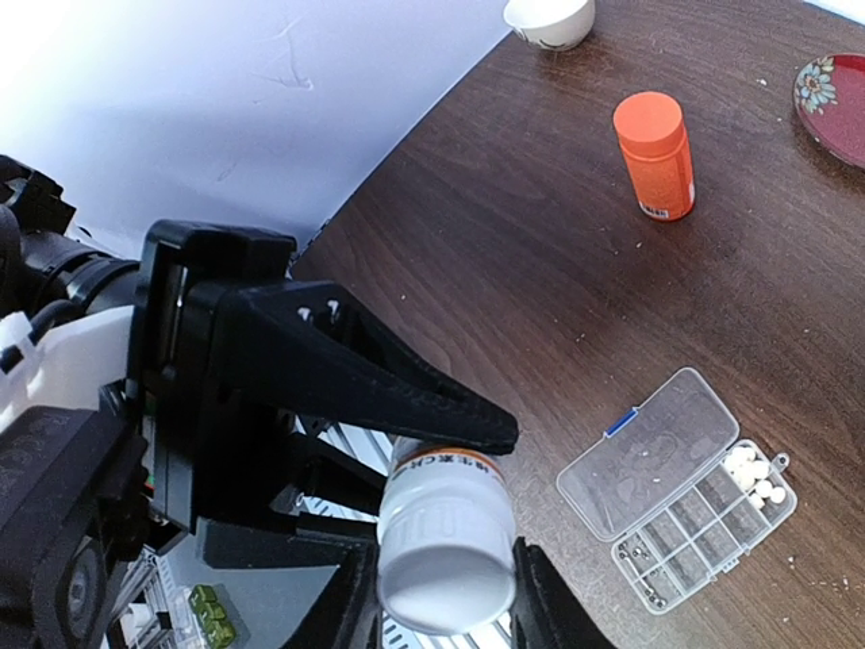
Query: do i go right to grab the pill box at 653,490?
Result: yes
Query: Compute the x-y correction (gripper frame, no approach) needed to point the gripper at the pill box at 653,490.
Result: right 15.4 cm / down 14.4 cm
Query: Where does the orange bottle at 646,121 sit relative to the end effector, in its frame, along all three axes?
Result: right 14.5 cm / up 10.4 cm / forward 25.3 cm
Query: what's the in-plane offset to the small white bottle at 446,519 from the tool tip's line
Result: left 0.0 cm / up 1.7 cm
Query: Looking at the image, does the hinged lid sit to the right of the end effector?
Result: yes
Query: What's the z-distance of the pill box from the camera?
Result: 29.4 cm
